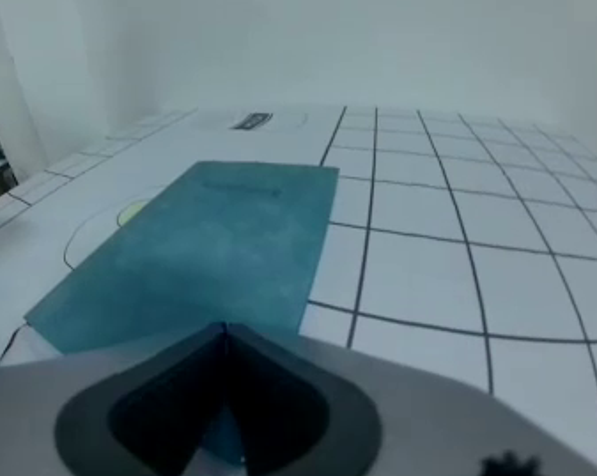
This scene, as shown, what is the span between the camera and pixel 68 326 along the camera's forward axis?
0.113m

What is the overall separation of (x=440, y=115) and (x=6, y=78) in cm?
92.1

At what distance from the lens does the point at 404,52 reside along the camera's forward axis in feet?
1.159

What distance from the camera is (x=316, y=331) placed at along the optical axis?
0.135 m

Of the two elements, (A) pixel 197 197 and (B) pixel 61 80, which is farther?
(B) pixel 61 80

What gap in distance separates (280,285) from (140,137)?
38.3cm

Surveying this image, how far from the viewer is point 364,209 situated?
0.211 meters

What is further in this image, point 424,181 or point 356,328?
point 424,181

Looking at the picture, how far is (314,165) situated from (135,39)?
0.520 meters

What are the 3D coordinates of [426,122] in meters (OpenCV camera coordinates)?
(0.189, -0.156, 0.359)

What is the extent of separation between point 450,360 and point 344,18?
0.442 meters

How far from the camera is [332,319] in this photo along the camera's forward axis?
0.462ft

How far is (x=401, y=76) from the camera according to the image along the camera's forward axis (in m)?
0.380

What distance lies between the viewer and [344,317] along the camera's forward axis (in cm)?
14.2

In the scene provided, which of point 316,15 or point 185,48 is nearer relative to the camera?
point 316,15

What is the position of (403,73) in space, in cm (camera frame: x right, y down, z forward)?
(17.7, -24.9, 37.6)

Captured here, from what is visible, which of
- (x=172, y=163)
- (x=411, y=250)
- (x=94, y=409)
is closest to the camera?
(x=94, y=409)

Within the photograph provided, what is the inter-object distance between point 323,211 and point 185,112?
1.410ft

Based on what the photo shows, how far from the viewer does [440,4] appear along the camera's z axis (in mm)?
294

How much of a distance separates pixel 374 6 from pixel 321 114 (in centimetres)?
18.8

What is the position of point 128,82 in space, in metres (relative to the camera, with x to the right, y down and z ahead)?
(-0.392, -0.367, 0.476)

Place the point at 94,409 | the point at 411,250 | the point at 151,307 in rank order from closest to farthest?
1. the point at 94,409
2. the point at 151,307
3. the point at 411,250

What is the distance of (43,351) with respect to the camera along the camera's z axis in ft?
0.349
